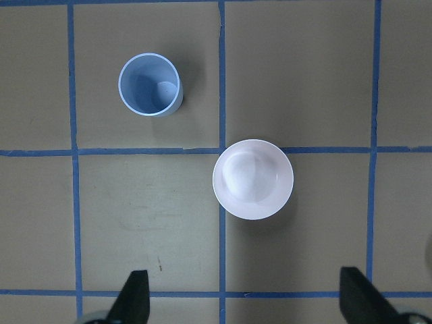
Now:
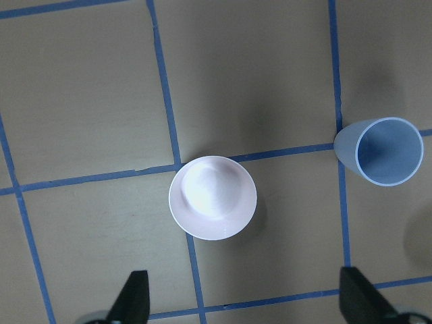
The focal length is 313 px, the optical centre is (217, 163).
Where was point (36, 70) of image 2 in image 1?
[113, 49]
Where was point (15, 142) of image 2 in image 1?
[81, 109]
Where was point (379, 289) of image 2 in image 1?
[399, 298]
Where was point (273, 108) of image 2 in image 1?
[315, 108]
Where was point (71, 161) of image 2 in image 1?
[127, 133]
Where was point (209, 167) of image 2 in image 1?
[250, 154]
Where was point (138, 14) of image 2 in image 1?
[209, 14]
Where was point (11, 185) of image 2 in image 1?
[70, 148]
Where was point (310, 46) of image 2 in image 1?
[354, 58]
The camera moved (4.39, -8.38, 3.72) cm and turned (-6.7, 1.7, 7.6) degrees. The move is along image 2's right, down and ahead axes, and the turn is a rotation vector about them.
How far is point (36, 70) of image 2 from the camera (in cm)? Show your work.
Same point in image 1: (113, 49)
Lens distortion: small
With the camera's turn undone = (113, 49) rotated by (6.7, -1.7, -7.6) degrees = (80, 21)
Parallax in y = 21 - 70 = -49 px
Pixels from centre = 21 - 163 = -142 px
Depth = (focal length * move down - pixels from centre * move ahead) / parallax = (313 * (-8.38) - (-142) * 3.72) / (-49) = (-2622.94 - (-528.24)) / (-49) = -2094.7 / (-49) = 42.7 cm
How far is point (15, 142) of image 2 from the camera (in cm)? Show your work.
Same point in image 1: (81, 109)
Lens distortion: small
With the camera's turn undone = (81, 109) rotated by (6.7, -1.7, -7.6) degrees = (58, 90)
Parallax in y = 90 - 142 = -52 px
Pixels from centre = 90 - 163 = -73 px
Depth = (focal length * move down - pixels from centre * move ahead) / parallax = (313 * (-8.38) - (-73) * 3.72) / (-52) = (-2622.94 - (-271.56)) / (-52) = -2351.38 / (-52) = 45.2 cm
